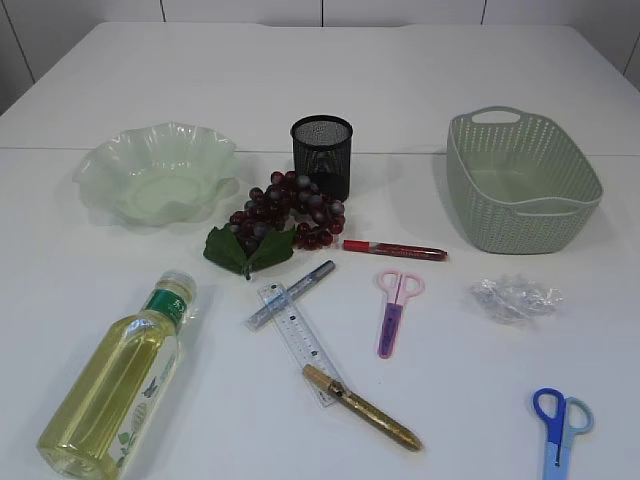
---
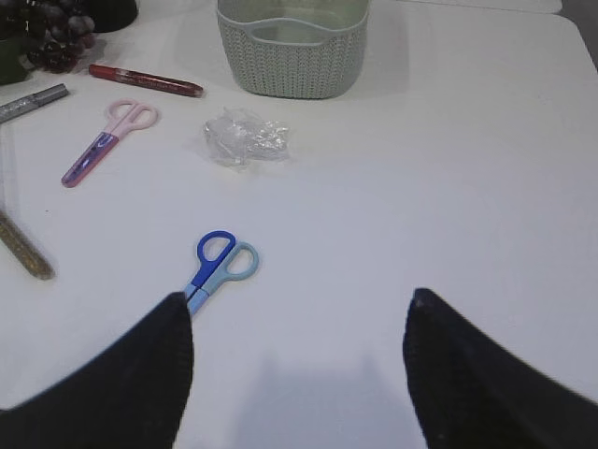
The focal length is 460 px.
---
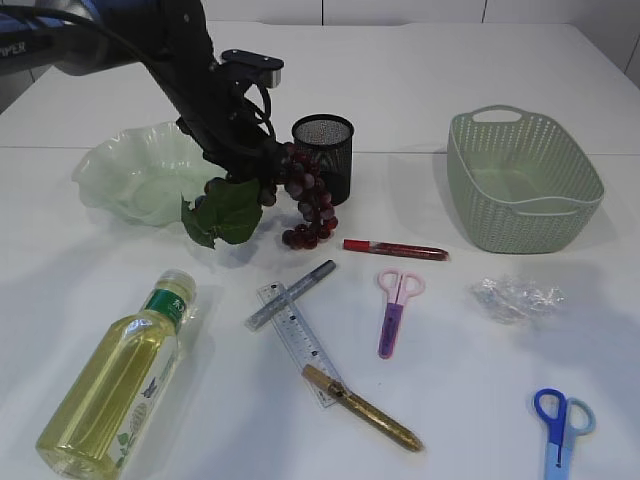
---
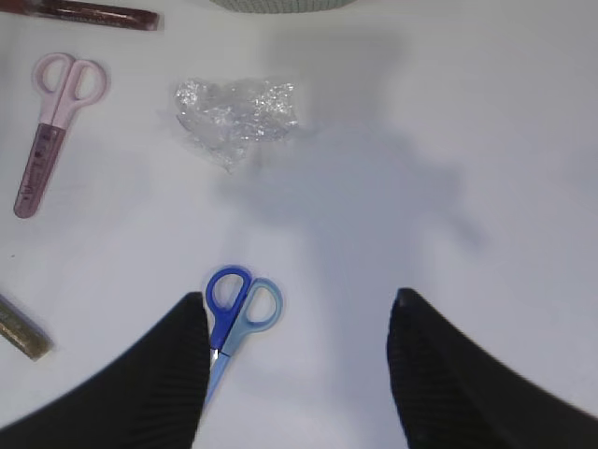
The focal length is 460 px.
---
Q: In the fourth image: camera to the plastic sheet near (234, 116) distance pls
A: 33.0 cm
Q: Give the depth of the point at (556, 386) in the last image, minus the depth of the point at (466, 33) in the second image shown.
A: -28.8 cm
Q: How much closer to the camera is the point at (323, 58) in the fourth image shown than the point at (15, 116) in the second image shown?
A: 14.2 cm
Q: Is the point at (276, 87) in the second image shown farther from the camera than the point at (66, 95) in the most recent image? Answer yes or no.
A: yes
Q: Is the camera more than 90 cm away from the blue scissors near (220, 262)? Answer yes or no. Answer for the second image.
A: no
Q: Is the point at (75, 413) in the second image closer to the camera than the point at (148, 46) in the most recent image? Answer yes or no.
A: yes
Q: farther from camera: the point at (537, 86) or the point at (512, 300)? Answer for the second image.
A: the point at (537, 86)
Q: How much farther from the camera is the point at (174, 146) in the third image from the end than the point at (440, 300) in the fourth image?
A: 14.8 cm
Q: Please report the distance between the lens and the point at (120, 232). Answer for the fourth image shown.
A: 32.7 cm
